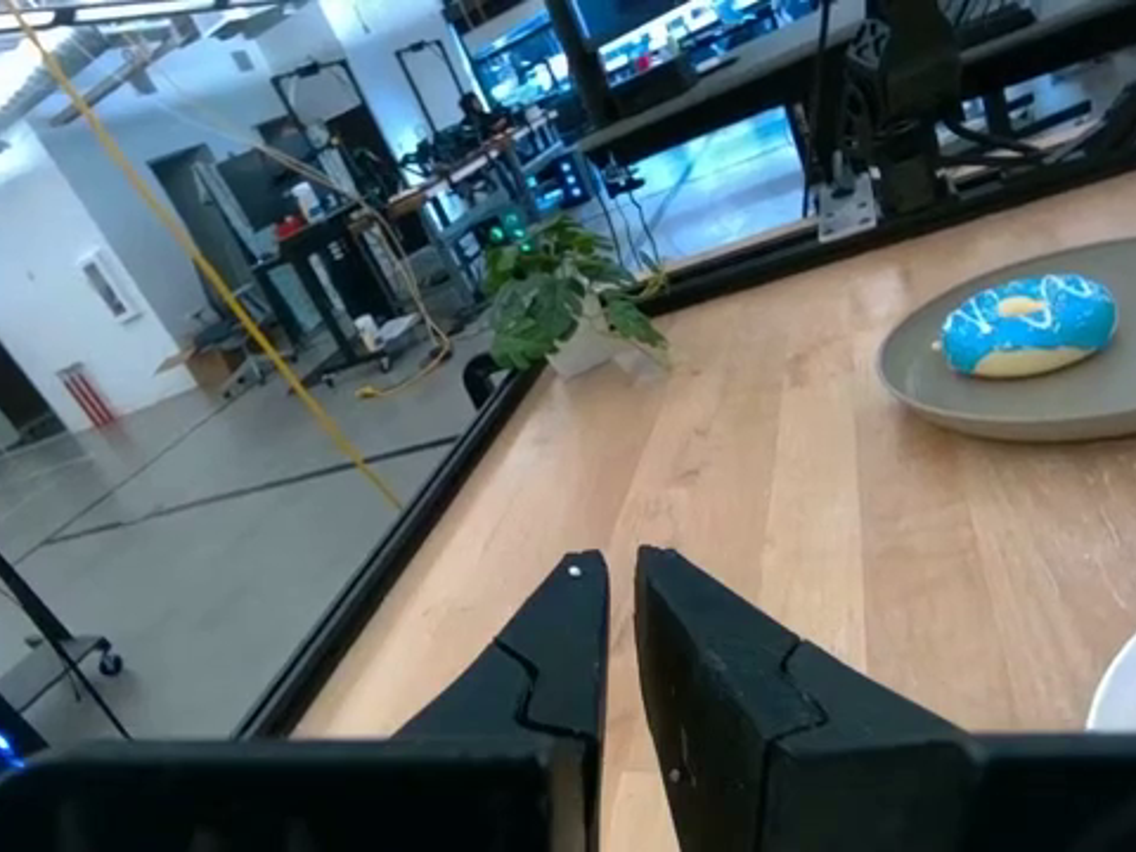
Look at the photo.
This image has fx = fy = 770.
(1) How wide is the blue donut, for grasping purposes? No need to be exact.
Solution: approx. 2 inches
